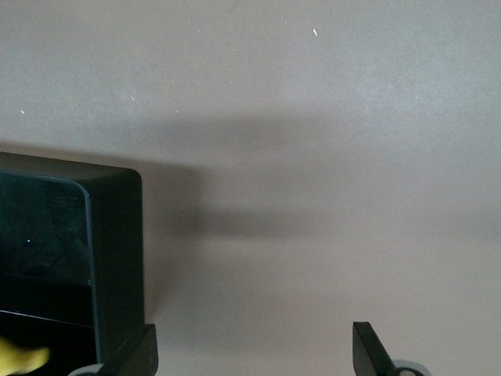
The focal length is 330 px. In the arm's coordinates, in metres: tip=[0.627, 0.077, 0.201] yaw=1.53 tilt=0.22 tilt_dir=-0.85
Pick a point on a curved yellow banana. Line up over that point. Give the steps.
Curved yellow banana: at (15, 363)
Going straight down, the gripper lands at: (295, 213)
Error right in the image ≈ -0.262 m
Error up in the image ≈ -0.130 m
Image right, in the arm's axes = (cos(yaw), sin(yaw)) = (cos(1.53), sin(1.53)) = (0.041, 0.999)
Image up, in the arm's axes = (-sin(yaw), cos(yaw)) = (-0.999, 0.041)
Move = error right × image right + error up × image up = -0.262 × (0.041, 0.999) + (-0.130) × (-0.999, 0.041) = (0.119, -0.267) m
Goal = tip + move = (0.627, 0.077) + (0.119, -0.267) = (0.746, -0.190) m
Length of the move = √(0.119² + (-0.267)²) = 0.292 m
Lined up already (within 0.02 m)? 0.292 ≥ 0.02, so no
